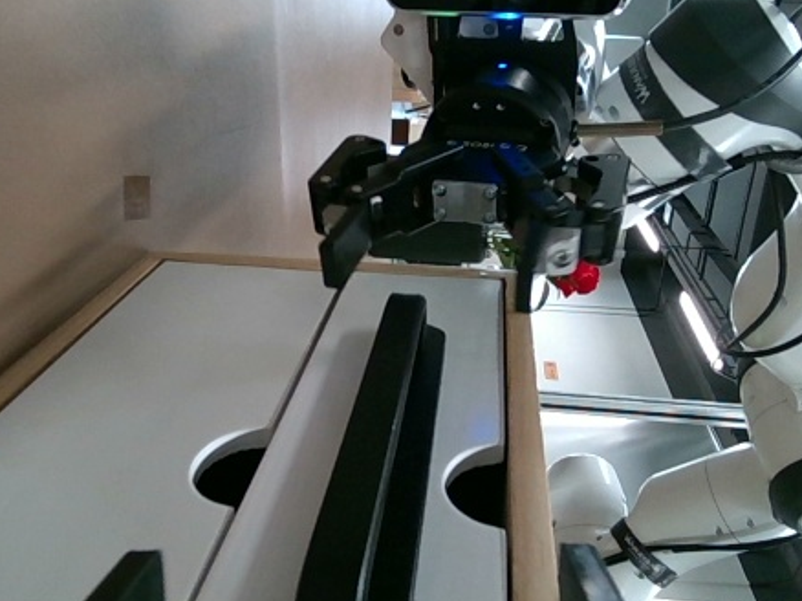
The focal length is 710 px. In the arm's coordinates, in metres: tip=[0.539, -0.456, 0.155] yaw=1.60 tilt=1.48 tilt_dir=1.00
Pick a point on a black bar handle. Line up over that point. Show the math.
Black bar handle: pixel (368, 510)
Where the gripper would land: (360, 563)
Offset right in the image ≈ 0.014 m
Offset up in the image ≈ 0.001 m
Image right, in the arm's axes = (cos(yaw), sin(yaw)) = (cos(1.60), sin(1.60)) = (-0.029, 1.000)
Image up, in the arm's axes = (-sin(yaw), cos(yaw)) = (-1.000, -0.029)
Move = offset right × image right + offset up × image up = 0.014 × (-0.029, 1.000) + 0.001 × (-1.000, -0.029) = (-0.001, 0.014) m
Goal = tip + move = (0.539, -0.456) + (-0.001, 0.014) = (0.538, -0.442) m
Distance to move = √((-0.001)² + 0.014²) = 0.014 m
Lined up already (within 0.02 m)? 0.014 < 0.02, so yes
